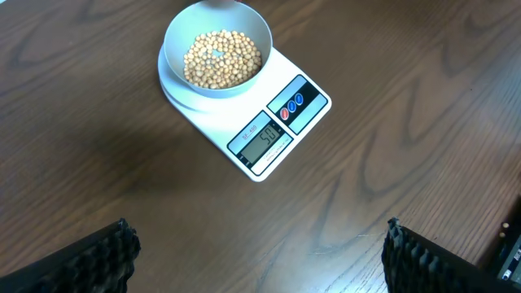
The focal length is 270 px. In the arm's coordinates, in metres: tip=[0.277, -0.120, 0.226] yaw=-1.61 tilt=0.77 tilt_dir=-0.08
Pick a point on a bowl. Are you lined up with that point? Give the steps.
Bowl: pixel (207, 16)
Going straight down, the gripper lands at: (253, 234)
Offset right in the image ≈ -0.062 m
Offset up in the image ≈ 0.255 m
Image right, in the arm's axes = (cos(yaw), sin(yaw)) = (cos(-1.61), sin(-1.61)) = (-0.039, -0.999)
Image up, in the arm's axes = (-sin(yaw), cos(yaw)) = (0.999, -0.039)
Move = offset right × image right + offset up × image up = -0.062 × (-0.039, -0.999) + 0.255 × (0.999, -0.039) = (0.257, 0.052) m
Target = tip + move = (0.277, -0.120) + (0.257, 0.052) = (0.534, -0.068) m
Length of the move = √(0.257² + 0.052²) = 0.262 m
Lined up (within 0.02 m)? 0.262 ≥ 0.02, so no
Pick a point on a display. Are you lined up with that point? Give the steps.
Display: pixel (269, 135)
Going straight down, the gripper lands at: (253, 234)
Offset right in the image ≈ 0.017 m
Offset up in the image ≈ 0.120 m
Image right, in the arm's axes = (cos(yaw), sin(yaw)) = (cos(-1.61), sin(-1.61)) = (-0.039, -0.999)
Image up, in the arm's axes = (-sin(yaw), cos(yaw)) = (0.999, -0.039)
Move = offset right × image right + offset up × image up = 0.017 × (-0.039, -0.999) + 0.120 × (0.999, -0.039) = (0.119, -0.022) m
Target = tip + move = (0.277, -0.120) + (0.119, -0.022) = (0.396, -0.142) m
Length of the move = √(0.119² + (-0.022)²) = 0.121 m
Lined up (within 0.02 m)? 0.121 ≥ 0.02, so no
